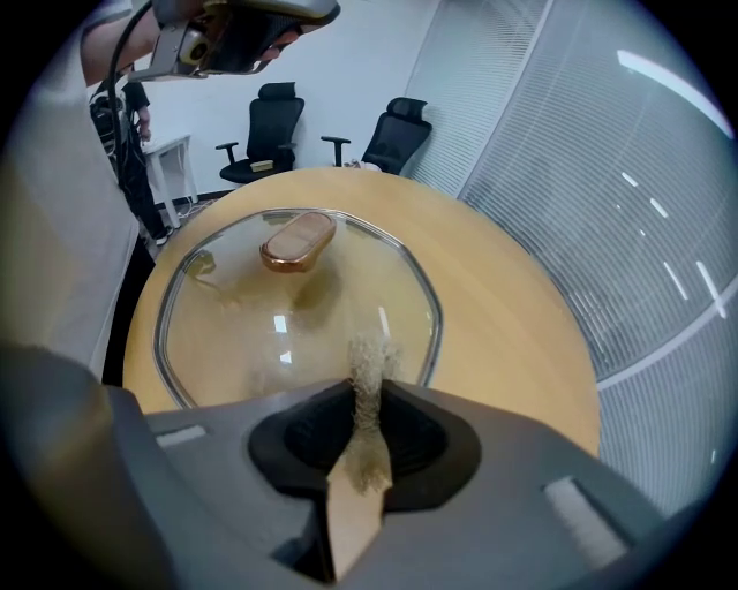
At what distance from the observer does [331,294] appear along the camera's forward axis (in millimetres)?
179

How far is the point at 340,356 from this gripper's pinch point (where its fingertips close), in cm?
4.1

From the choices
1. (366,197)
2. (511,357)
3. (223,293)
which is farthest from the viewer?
(366,197)

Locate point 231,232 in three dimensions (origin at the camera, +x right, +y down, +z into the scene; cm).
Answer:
(-18.8, -8.3, 19.2)

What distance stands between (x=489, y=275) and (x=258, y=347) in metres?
0.381

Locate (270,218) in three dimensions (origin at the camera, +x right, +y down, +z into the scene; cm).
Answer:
(-14.9, -11.3, 22.8)

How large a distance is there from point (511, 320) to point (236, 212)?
481mm

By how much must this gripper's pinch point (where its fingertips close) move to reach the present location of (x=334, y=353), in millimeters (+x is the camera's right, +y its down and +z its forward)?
(-23, -2, 38)

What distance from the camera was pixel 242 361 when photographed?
0.385 ft

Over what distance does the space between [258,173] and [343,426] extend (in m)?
1.582

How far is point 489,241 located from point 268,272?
535 millimetres

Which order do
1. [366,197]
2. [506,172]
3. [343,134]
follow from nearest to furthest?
[366,197] → [506,172] → [343,134]

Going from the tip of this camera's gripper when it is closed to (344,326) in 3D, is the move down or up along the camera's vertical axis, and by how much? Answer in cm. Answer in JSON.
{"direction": "up", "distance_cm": 2.2}

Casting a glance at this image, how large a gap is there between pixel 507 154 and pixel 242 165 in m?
1.843

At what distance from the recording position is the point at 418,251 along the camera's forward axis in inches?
10.90

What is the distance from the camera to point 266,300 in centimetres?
15.5

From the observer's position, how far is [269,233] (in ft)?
0.684

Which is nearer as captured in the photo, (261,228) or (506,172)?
(261,228)

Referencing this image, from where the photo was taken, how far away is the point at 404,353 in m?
0.160

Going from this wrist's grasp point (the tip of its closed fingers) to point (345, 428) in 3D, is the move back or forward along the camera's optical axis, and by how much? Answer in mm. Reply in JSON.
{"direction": "back", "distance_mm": 21}

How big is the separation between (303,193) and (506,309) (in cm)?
43.7

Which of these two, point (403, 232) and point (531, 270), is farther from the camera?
point (531, 270)

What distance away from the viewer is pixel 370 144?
3.958 feet

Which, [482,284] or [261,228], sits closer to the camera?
[261,228]

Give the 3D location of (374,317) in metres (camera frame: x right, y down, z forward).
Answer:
(0.004, 0.024, 0.176)

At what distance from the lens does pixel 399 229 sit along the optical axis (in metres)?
0.306

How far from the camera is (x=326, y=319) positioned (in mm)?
161
